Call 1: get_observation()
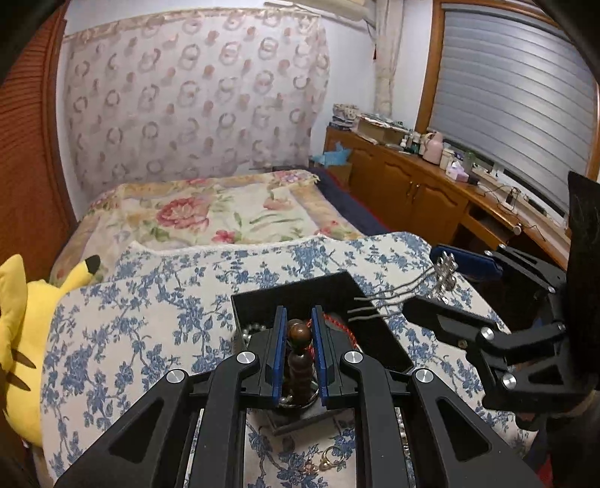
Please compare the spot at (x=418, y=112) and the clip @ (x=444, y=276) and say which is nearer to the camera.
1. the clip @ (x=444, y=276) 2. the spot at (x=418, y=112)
1
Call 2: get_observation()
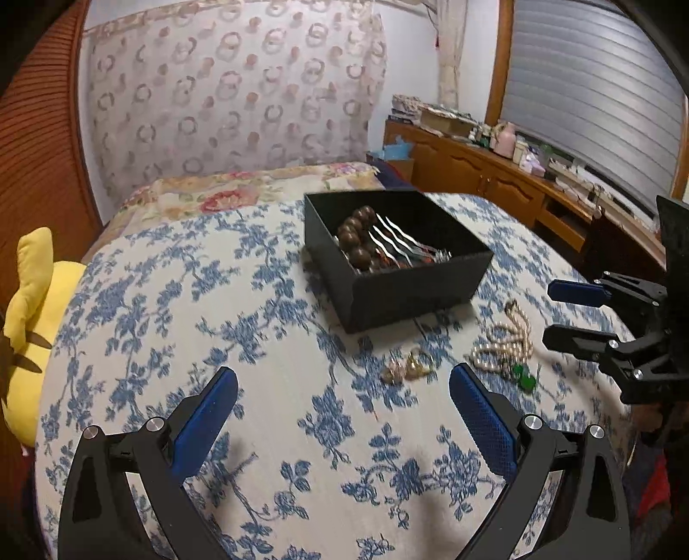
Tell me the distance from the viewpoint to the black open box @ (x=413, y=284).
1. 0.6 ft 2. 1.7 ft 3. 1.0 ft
1
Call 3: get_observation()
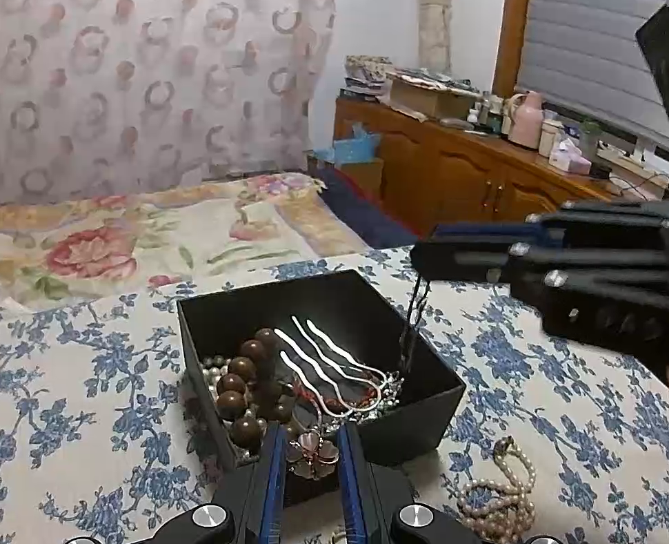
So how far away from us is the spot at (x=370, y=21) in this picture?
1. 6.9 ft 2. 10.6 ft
1
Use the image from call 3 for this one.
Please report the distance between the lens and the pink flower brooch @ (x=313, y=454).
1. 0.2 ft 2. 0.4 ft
2
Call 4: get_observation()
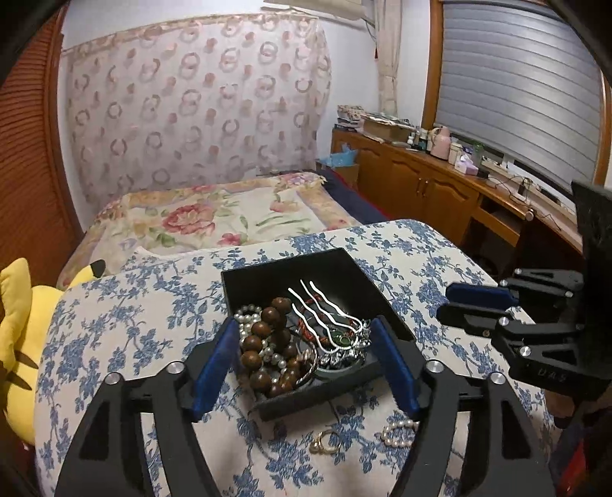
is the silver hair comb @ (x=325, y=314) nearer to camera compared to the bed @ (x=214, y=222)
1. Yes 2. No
1
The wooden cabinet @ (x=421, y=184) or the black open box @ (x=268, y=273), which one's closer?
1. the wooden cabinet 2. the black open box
2
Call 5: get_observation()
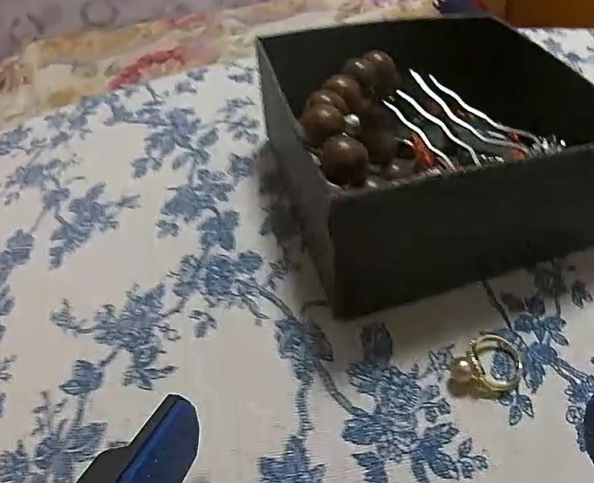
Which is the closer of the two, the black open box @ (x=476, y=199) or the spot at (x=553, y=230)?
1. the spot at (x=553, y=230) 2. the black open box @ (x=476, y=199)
2
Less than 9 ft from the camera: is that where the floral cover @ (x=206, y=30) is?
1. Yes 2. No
1
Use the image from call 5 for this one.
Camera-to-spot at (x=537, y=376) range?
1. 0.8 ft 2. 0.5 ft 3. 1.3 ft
2
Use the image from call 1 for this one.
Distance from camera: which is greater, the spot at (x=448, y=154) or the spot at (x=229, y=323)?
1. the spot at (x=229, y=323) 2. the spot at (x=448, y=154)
2
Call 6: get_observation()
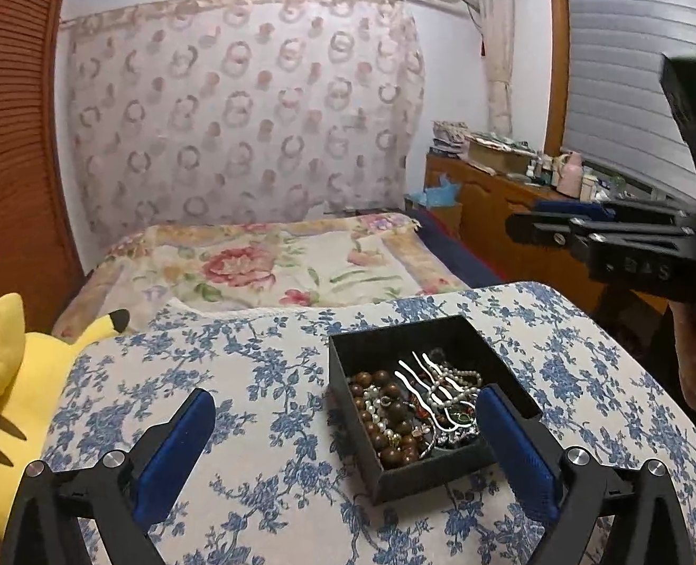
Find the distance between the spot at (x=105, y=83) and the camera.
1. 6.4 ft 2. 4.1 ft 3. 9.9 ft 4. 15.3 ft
2
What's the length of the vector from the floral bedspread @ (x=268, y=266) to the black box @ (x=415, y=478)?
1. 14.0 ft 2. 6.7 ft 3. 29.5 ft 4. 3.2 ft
4
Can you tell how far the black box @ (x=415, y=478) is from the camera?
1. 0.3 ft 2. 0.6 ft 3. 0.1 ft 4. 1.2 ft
2
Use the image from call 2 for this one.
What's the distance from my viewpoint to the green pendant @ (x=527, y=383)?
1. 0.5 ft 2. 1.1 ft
1
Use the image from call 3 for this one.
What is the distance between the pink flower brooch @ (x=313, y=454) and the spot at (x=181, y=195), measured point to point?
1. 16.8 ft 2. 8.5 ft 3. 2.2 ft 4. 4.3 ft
4
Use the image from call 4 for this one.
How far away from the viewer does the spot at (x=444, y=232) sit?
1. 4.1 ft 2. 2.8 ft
1
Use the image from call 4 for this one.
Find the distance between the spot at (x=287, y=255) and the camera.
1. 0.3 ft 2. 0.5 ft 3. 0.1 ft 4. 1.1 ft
4
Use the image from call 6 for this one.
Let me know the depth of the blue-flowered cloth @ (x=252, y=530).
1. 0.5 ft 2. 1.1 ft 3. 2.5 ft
1
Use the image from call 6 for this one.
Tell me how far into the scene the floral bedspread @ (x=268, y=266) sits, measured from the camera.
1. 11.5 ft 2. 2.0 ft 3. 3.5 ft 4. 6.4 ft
3
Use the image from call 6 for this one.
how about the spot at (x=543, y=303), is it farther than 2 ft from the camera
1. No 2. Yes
1
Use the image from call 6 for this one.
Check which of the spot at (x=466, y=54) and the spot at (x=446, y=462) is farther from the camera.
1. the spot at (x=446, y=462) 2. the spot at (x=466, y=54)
2
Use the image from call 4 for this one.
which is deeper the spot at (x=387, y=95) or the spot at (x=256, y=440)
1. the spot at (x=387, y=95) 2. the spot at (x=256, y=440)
1
